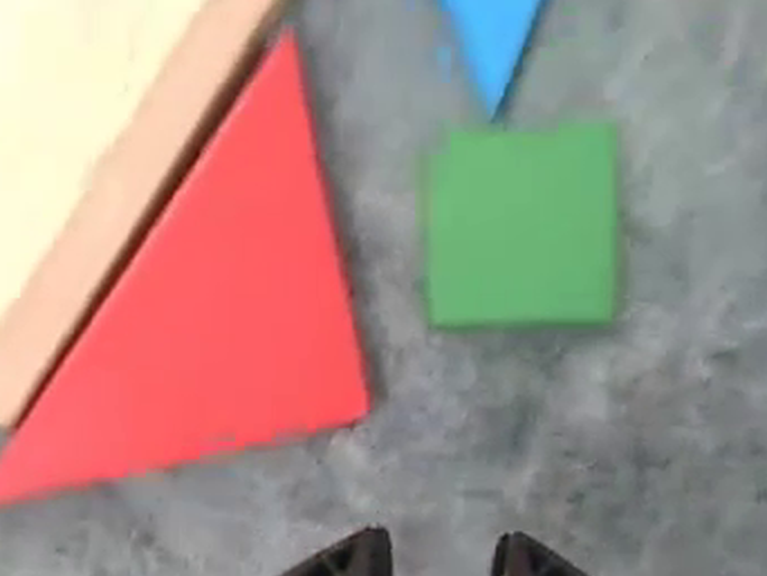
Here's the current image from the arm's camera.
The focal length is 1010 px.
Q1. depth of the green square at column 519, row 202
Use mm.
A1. 189 mm.

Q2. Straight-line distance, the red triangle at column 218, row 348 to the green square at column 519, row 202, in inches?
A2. 2.4 in.

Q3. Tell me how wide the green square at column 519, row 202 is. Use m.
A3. 0.037 m.

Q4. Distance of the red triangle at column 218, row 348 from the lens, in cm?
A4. 17.6 cm.

